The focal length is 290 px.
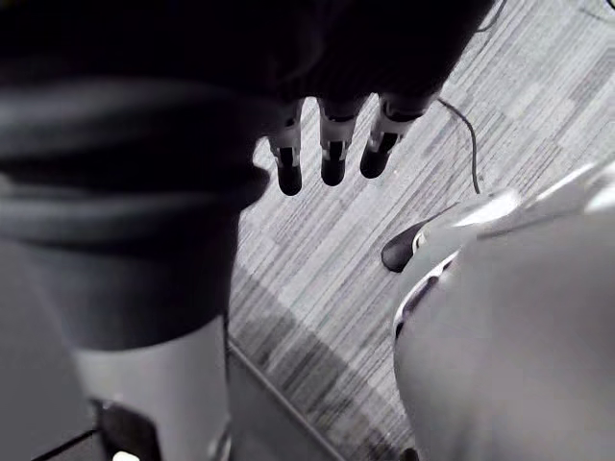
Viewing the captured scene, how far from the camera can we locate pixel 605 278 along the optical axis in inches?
3.73

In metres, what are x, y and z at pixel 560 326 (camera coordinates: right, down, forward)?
(0.091, 0.029, 0.100)

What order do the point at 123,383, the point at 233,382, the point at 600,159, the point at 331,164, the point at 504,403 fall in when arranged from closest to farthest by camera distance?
the point at 123,383, the point at 504,403, the point at 331,164, the point at 233,382, the point at 600,159

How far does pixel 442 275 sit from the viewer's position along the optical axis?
18.9 cm

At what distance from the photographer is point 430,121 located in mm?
576

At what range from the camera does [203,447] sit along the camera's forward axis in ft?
0.278

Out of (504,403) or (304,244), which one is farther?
(304,244)

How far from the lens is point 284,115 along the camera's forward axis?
6.2 cm

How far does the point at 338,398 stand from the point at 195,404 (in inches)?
23.43

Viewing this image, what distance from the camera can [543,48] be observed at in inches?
20.55

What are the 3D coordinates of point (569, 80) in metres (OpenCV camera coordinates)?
(0.484, -0.289, 0.508)

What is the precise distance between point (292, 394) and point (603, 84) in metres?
0.822

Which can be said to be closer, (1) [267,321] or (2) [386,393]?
(2) [386,393]

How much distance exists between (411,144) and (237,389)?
53.3 centimetres

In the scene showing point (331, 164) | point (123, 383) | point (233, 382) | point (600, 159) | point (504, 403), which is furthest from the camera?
point (600, 159)

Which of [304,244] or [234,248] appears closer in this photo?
[234,248]

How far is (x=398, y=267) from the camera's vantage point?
0.562 metres

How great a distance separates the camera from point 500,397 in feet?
0.347

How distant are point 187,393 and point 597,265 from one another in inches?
5.44

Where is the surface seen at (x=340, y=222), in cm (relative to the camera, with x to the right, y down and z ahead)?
(9.0, -4.1, 62.2)

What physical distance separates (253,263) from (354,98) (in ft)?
2.002

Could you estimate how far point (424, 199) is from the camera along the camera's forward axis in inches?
22.56

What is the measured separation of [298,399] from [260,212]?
0.415 m
